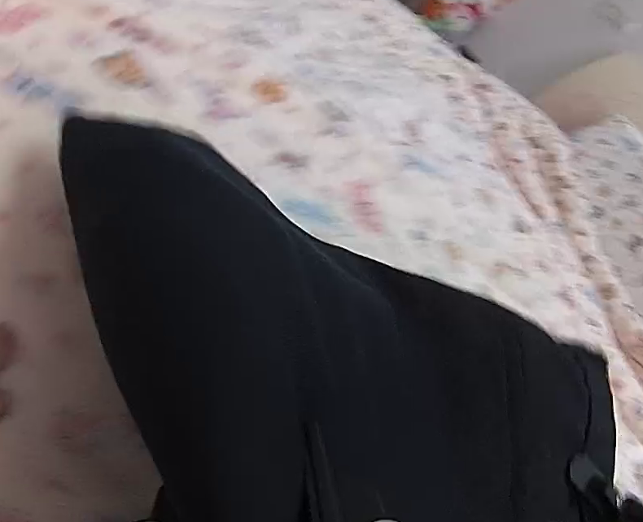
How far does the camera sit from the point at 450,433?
0.191 metres

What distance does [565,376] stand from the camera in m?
0.275

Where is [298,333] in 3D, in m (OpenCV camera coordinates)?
(-0.007, 0.021, 0.143)

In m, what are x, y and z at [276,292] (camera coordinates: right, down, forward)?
(-0.013, 0.009, 0.143)

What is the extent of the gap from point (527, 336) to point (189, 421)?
0.220m

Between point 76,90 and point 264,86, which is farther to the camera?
point 264,86

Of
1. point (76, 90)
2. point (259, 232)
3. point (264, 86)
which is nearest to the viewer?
point (259, 232)

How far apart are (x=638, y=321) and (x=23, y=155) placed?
38.66 inches

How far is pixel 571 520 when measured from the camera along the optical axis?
23.4 centimetres

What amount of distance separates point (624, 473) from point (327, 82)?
1.946 ft

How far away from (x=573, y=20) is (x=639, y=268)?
110.3cm

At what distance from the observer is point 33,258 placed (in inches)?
6.12

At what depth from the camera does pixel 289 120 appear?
0.345 meters

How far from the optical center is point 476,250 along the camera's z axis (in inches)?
19.47

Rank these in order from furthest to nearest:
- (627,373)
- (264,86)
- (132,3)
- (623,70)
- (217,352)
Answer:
(623,70), (627,373), (264,86), (132,3), (217,352)

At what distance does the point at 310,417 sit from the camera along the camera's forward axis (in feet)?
0.437

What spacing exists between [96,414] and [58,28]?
21.4 cm

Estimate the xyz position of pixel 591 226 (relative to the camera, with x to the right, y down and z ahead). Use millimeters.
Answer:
(560, -84, 929)

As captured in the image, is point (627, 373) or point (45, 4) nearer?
point (45, 4)

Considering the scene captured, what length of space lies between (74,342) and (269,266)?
71 mm

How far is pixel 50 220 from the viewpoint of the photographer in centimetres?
16.9

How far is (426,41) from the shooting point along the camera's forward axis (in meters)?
0.939
